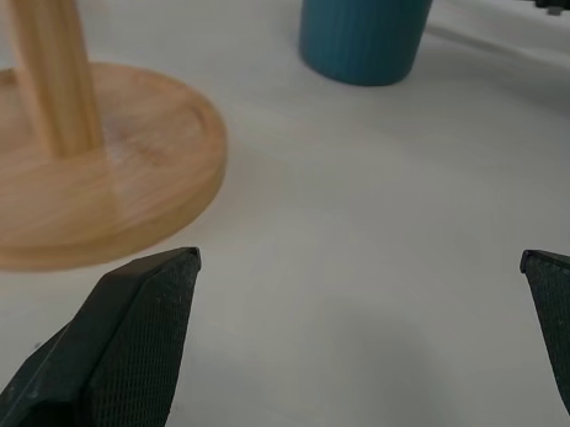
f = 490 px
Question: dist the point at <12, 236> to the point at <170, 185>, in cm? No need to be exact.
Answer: Roughly 6 centimetres.

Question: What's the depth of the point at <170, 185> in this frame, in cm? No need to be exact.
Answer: About 20 centimetres.

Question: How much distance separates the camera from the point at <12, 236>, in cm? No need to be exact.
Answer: The camera is 17 centimetres from the point at <12, 236>.

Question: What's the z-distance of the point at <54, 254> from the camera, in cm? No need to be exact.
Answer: That's 17 centimetres.

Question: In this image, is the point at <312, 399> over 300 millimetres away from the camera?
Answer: nope

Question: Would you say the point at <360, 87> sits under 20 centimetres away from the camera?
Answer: nope

